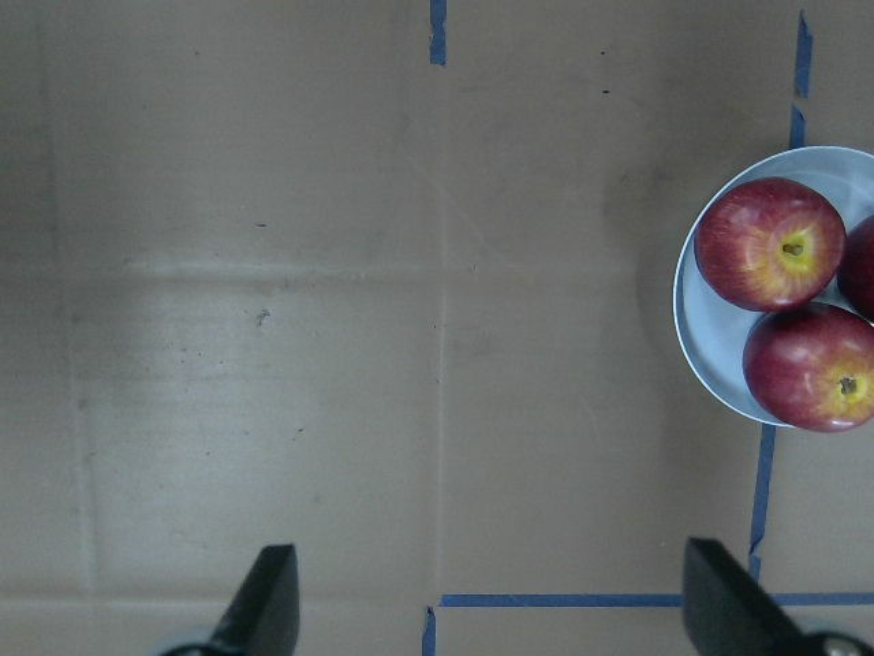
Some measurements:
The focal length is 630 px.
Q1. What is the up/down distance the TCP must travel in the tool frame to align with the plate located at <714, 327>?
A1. 3 cm up

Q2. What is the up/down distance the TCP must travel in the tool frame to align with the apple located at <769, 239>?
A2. 9 cm up

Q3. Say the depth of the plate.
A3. 42 cm

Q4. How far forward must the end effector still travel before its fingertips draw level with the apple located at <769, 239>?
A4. 20 cm

